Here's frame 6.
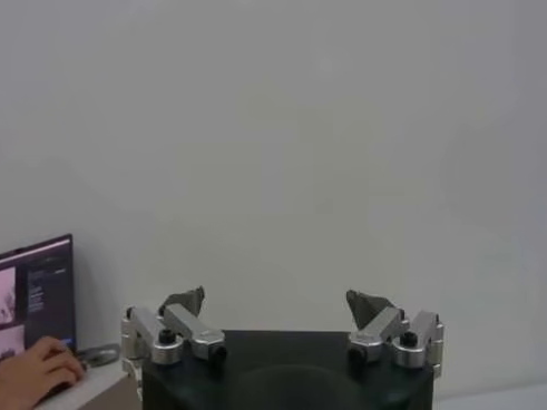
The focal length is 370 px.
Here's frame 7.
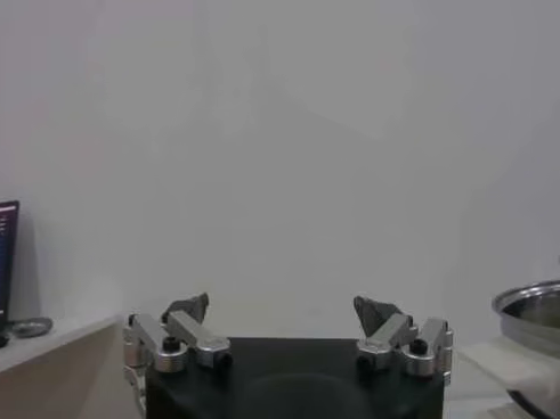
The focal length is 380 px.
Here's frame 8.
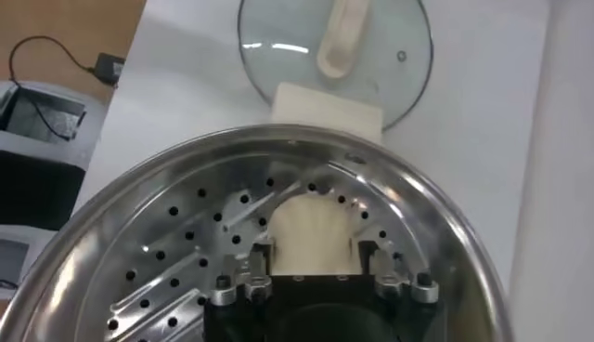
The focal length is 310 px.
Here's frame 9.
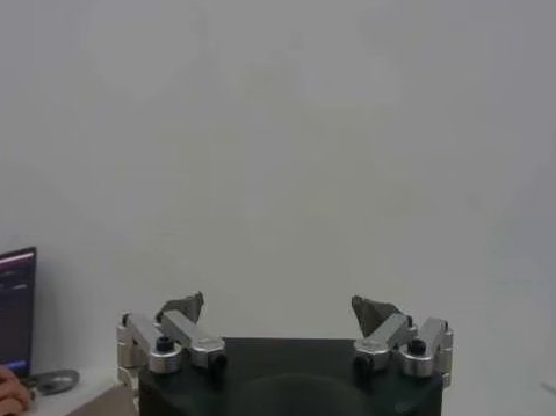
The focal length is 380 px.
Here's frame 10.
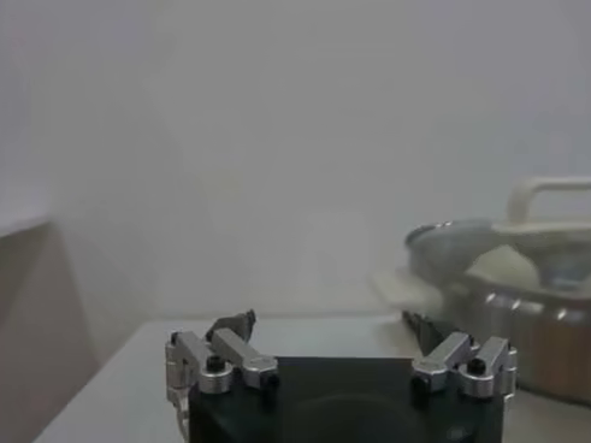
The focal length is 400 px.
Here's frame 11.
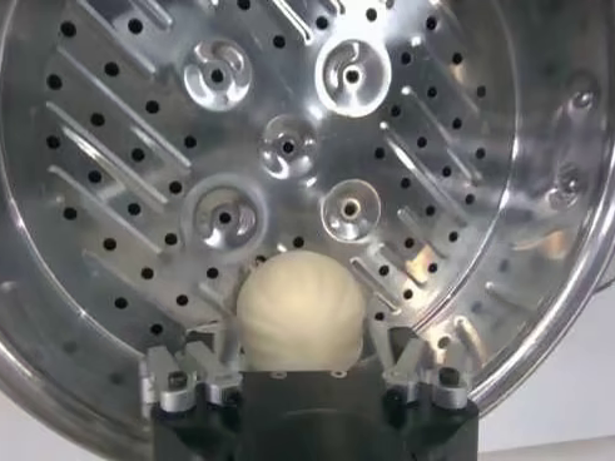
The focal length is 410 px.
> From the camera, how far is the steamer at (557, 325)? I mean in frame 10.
The steamer at (557, 325) lies at roughly 9.7 inches from the camera.
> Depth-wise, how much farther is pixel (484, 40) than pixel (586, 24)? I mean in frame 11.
Depth-wise, pixel (484, 40) exceeds pixel (586, 24) by 1.5 inches.
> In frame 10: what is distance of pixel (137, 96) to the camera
The distance from the camera to pixel (137, 96) is 26.8 inches.
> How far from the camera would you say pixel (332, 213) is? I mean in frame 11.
The distance between the camera and pixel (332, 213) comes out to 9.7 inches.
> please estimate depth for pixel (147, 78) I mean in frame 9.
The camera depth at pixel (147, 78) is 29.0 inches.
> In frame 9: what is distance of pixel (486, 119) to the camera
Pixel (486, 119) appears at a camera distance of 25.1 inches.
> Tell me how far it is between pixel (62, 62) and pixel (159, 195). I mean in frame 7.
A string stretched from pixel (62, 62) to pixel (159, 195) would measure 13.7 inches.
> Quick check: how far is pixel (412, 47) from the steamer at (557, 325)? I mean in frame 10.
Pixel (412, 47) and the steamer at (557, 325) are 21.4 inches apart.
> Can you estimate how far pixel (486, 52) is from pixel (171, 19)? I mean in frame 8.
Straight-line distance, pixel (171, 19) to pixel (486, 52): 18.6 inches.
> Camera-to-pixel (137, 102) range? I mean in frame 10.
The camera sees pixel (137, 102) at a depth of 26.9 inches.
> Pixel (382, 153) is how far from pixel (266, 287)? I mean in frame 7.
In the real scene, pixel (266, 287) and pixel (382, 153) are separated by 12.7 inches, point to point.
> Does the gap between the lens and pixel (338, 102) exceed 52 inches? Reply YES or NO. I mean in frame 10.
NO.
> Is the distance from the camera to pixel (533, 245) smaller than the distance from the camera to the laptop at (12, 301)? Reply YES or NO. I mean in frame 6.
YES.
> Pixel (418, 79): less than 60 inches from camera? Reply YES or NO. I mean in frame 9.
YES.
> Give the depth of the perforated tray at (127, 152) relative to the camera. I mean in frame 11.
The distance between the lens and the perforated tray at (127, 152) is 8.2 inches.
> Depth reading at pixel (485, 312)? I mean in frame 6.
The depth of pixel (485, 312) is 24.0 inches.
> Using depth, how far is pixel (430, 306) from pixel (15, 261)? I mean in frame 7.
The vector from pixel (430, 306) to pixel (15, 261) has a length of 31.9 inches.
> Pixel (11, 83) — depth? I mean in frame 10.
Pixel (11, 83) has a depth from the camera of 26.8 inches.
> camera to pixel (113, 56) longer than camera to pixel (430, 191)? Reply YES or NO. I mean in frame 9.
YES.
